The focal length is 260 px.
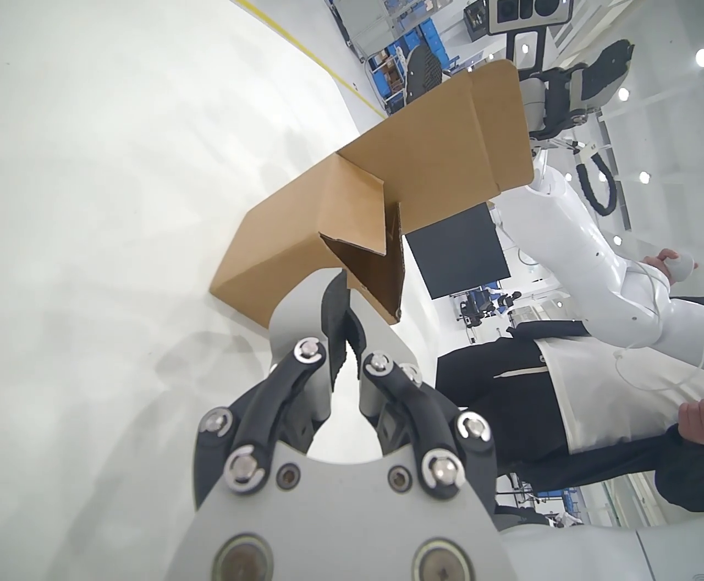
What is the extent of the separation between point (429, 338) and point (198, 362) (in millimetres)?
455

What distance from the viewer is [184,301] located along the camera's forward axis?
0.452 ft

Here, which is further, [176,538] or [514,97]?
[514,97]

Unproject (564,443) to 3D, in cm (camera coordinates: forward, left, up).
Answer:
(59.2, -53.2, -36.1)

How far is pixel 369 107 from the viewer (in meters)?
4.33

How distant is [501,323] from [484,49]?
635.7cm

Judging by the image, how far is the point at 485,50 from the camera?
5603mm

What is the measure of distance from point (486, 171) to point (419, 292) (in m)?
0.41

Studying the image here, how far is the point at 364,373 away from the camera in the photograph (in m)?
0.08

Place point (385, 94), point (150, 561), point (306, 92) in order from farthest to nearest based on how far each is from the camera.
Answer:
point (385, 94) > point (306, 92) > point (150, 561)

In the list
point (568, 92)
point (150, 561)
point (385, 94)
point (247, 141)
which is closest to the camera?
point (150, 561)

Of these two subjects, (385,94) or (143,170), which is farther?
(385,94)

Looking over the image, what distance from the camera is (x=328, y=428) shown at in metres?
0.20

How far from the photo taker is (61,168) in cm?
10.6

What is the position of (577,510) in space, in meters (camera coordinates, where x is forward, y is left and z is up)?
(4.571, -4.564, -4.244)

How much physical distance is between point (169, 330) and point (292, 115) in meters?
0.30

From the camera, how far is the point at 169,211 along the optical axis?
14.6cm

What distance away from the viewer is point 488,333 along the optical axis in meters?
6.13

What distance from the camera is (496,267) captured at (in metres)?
1.06

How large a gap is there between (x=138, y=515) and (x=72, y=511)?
23mm

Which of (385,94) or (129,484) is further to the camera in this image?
(385,94)

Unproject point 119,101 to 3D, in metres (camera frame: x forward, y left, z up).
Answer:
(0.138, 0.128, 0.110)

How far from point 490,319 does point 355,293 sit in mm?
7044
